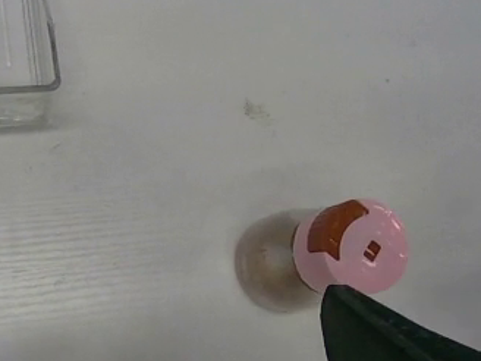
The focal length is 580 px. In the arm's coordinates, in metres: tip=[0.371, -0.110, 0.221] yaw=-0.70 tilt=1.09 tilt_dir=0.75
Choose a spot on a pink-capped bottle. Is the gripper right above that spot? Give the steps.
Pink-capped bottle: at (317, 242)
Going straight down, the gripper lands at: (84, 322)
Error right in the image ≈ 0.100 m
Error up in the image ≈ 0.035 m
Image right, in the arm's axes = (cos(yaw), sin(yaw)) = (cos(-0.70), sin(-0.70)) = (0.765, -0.644)
Image up, in the arm's axes = (-sin(yaw), cos(yaw)) = (0.644, 0.765)
Move = error right × image right + error up × image up = 0.100 × (0.765, -0.644) + 0.035 × (0.644, 0.765) = (0.099, -0.038) m
Goal = tip + move = (0.371, -0.110) + (0.099, -0.038) = (0.470, -0.148) m
Length of the move = √(0.099² + (-0.038)²) = 0.106 m
Lined up (within 0.02 m)? 0.106 ≥ 0.02, so no
